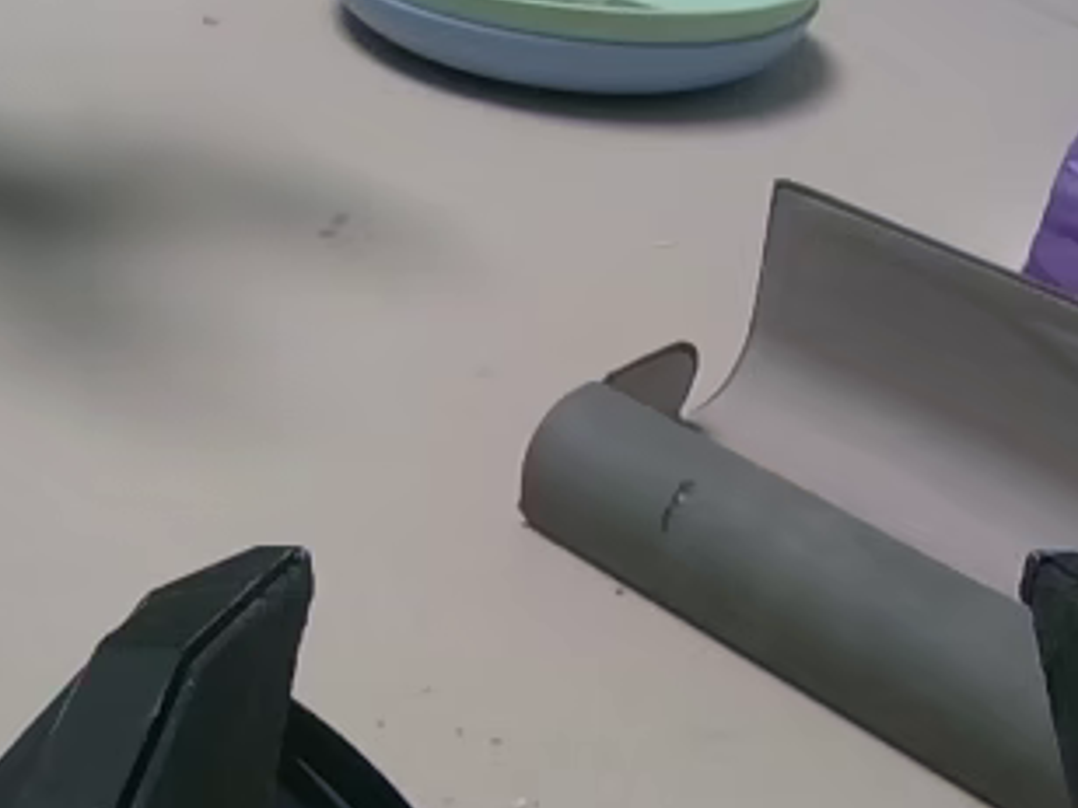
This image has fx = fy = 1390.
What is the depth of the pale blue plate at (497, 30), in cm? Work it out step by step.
Physical span ≈ 14.6 cm
Endpoints: (351, 11), (768, 66)
Apparent span = √((768 - 351)² + (66 - 11)²) = 421 px
Distance from the camera = focal length × physical span / apparent span = 1390 × 14.6 / 421 = 48.2 cm
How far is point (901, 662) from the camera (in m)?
0.236
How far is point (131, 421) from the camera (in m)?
0.292
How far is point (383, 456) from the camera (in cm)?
29.2
